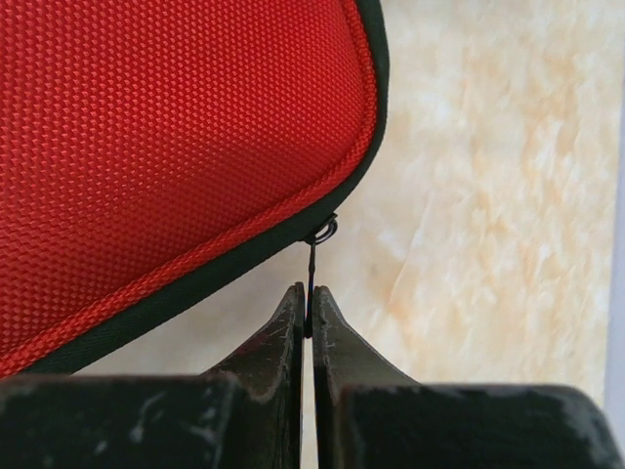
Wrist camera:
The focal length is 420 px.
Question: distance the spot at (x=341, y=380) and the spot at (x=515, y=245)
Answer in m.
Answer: 0.27 meters

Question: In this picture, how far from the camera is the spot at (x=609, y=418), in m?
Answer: 0.37 meters

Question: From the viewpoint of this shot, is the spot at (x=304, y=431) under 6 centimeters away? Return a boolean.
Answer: false

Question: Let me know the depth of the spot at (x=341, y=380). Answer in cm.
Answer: 7 centimeters

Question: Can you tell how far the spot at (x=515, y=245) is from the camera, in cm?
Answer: 30 centimeters

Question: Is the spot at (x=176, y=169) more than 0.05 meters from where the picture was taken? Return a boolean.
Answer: true

